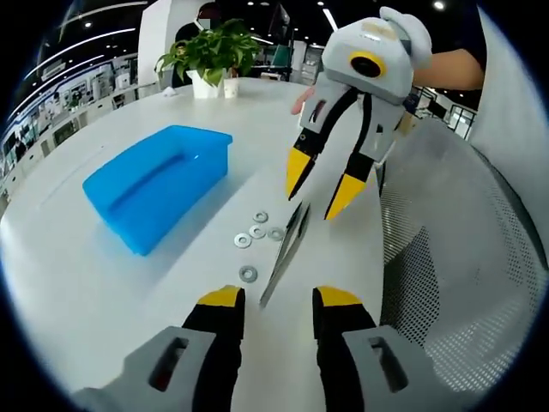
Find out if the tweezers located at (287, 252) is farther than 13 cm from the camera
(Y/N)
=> Y
